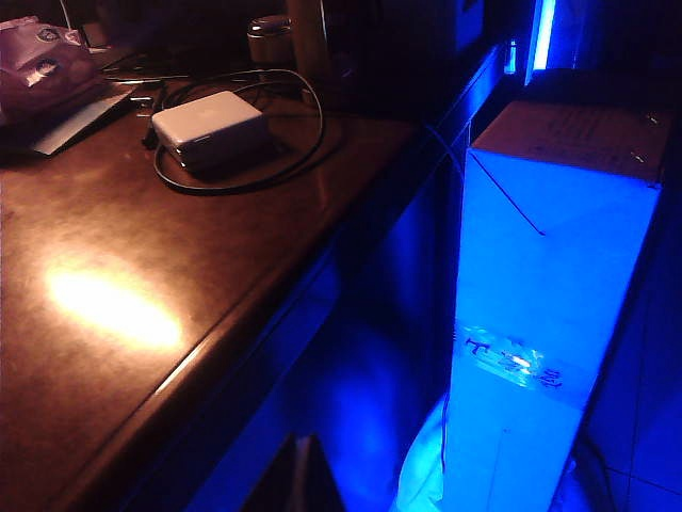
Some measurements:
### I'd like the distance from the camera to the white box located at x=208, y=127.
40.1 centimeters

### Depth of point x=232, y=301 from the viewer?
27.5 centimeters

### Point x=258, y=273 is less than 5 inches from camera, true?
no

